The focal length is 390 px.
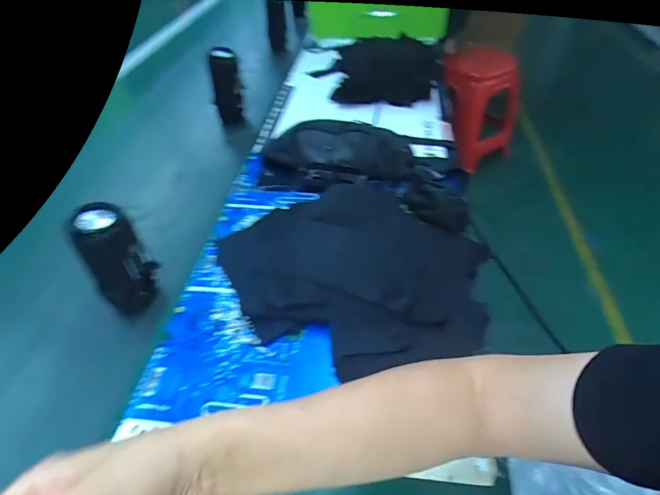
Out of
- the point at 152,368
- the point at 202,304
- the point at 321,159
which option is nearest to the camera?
the point at 152,368

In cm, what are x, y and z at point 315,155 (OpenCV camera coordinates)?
(-2.5, -15.8, 66.5)

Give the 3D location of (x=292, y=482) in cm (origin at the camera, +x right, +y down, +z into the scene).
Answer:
(-2.5, 15.7, 25.8)

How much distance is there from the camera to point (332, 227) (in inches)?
19.39

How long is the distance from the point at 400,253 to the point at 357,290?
0.080 m

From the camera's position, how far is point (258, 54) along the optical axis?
1.001m

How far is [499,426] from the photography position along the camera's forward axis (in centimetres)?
27.3

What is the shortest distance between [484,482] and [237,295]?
0.337m

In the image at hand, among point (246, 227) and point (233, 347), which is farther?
point (246, 227)

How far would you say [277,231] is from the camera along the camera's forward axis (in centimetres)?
53.5

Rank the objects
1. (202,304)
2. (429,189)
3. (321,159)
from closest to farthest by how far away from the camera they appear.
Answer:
1. (202,304)
2. (429,189)
3. (321,159)

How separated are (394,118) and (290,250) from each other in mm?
453

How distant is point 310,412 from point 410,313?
0.693ft

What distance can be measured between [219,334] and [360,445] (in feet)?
0.826

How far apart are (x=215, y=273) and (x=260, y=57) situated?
0.709 meters

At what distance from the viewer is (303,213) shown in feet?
1.720

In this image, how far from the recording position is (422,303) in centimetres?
44.8

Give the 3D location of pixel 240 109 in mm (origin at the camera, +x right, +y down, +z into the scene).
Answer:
(-181, -279, 783)

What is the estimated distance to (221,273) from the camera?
0.530 meters

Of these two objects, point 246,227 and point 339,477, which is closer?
point 339,477

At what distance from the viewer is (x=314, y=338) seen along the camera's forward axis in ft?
1.480

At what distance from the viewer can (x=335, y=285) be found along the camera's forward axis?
452 mm

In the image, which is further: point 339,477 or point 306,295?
point 306,295
